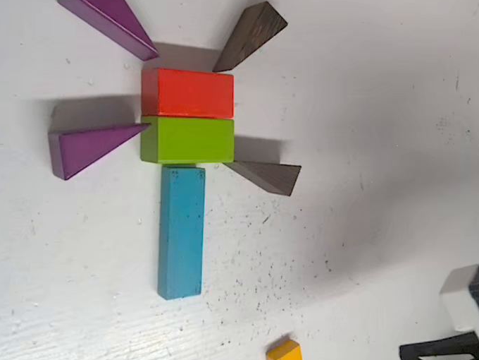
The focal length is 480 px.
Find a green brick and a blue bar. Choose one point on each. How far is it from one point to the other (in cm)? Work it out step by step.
Green brick: pixel (179, 140), depth ≈ 32.4 cm
Blue bar: pixel (184, 181), depth ≈ 34.5 cm
Offset across the image ≈ 2.6 cm
Depth offset = 34.5 - 32.4 = 2.1 cm
Straight-line distance = √(offset across the image² + depth offset²) = √(2.6² + 2.1²) = 3.3 cm
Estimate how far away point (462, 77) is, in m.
0.57
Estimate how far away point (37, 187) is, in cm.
30.1
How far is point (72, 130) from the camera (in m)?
0.31
